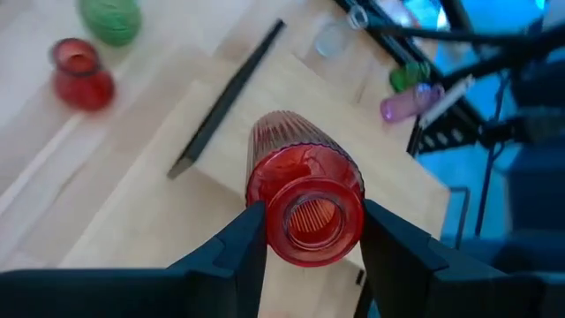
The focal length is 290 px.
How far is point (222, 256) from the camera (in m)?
0.063
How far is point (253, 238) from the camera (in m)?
0.073
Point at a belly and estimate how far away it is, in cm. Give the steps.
Pixel: (296, 146)
Opposite edges: (246, 186), (364, 191)
Apparent size = √((364 - 246)² + (191 - 186)²) = 118 px
Real size ≈ 4.4 cm
Depth = focal length × real size / apparent size = 290 × 4.4 / 118 = 10.8 cm
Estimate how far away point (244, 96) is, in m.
0.335
